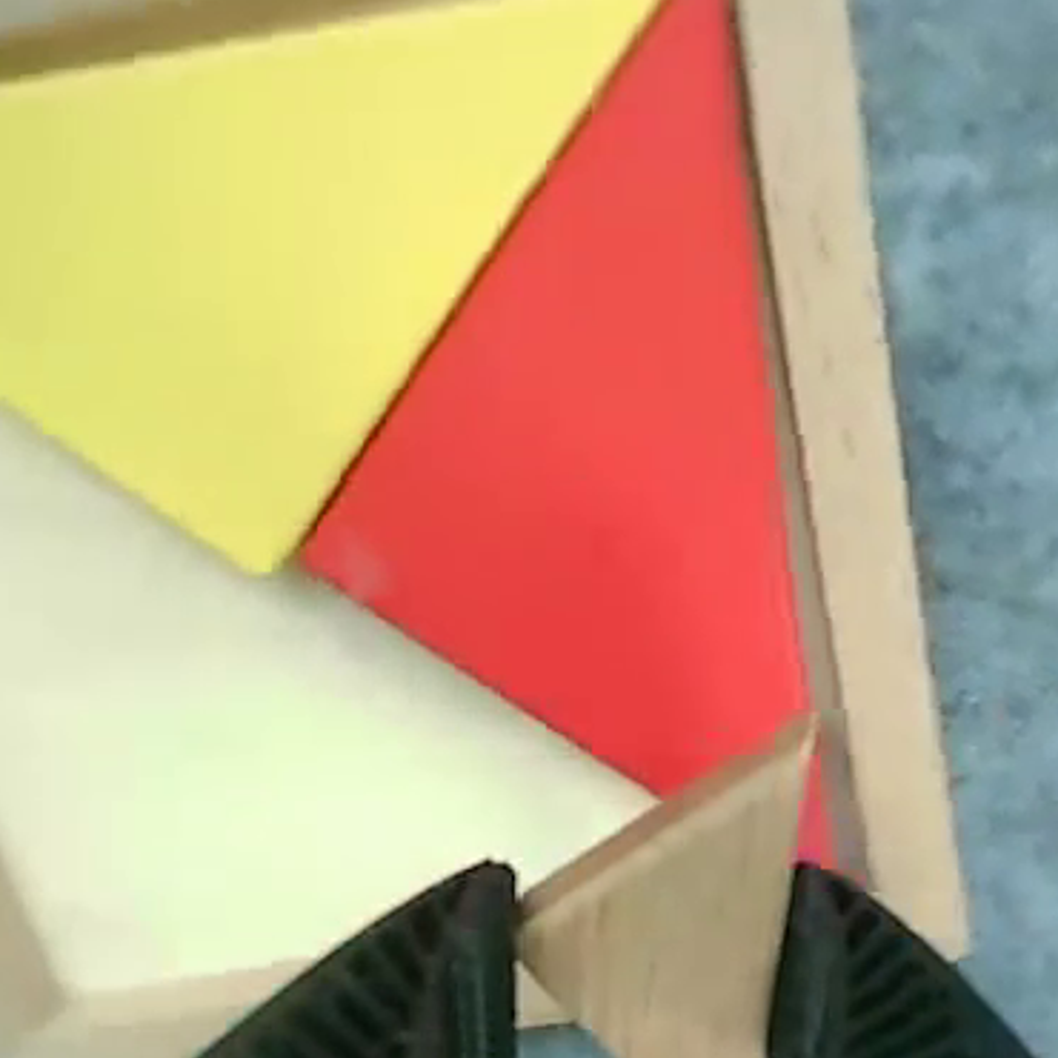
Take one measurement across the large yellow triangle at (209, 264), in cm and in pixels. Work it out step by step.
Physical span ~ 4.7 cm
Opposite edges: (170, 52), (265, 569)
Span in the image = sqrt((265 - 170)**2 + (569 - 52)**2) = 526 px
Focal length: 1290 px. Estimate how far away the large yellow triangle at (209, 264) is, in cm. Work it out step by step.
Depth = focal length * physical span / span in the image = 1290 * 4.7 / 526 = 11.5 cm
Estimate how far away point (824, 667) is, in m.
0.130
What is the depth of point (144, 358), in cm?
12.4
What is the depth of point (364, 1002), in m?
0.103
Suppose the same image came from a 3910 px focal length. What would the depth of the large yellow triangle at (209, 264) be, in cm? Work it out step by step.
Depth = focal length * physical span / span in the image = 3910 * 4.7 / 526 = 34.9 cm
